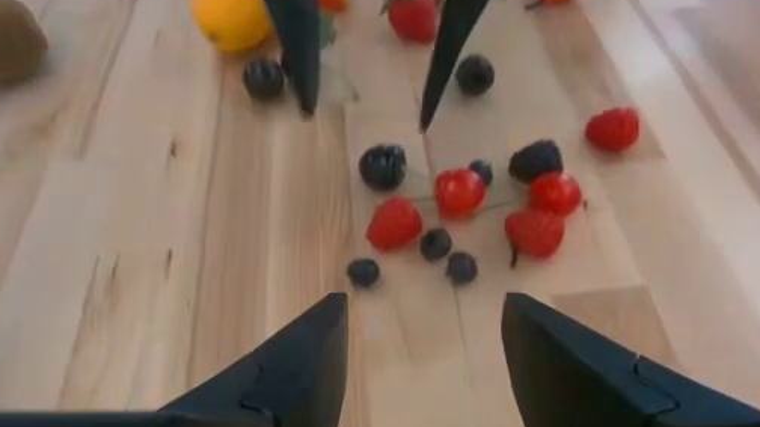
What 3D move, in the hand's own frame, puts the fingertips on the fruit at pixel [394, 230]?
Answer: 0.8 cm left; 2.3 cm down; 12.0 cm forward
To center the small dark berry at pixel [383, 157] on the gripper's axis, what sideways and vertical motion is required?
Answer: 1.3 cm left; 0.5 cm up
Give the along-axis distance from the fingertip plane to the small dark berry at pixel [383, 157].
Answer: 14.9 cm
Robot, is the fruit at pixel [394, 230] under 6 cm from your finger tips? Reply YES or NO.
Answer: NO
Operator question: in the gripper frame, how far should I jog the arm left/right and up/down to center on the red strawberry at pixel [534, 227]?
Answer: 5.6 cm right; 2.0 cm down
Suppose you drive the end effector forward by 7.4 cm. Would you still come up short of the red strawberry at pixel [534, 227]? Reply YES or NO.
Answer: YES
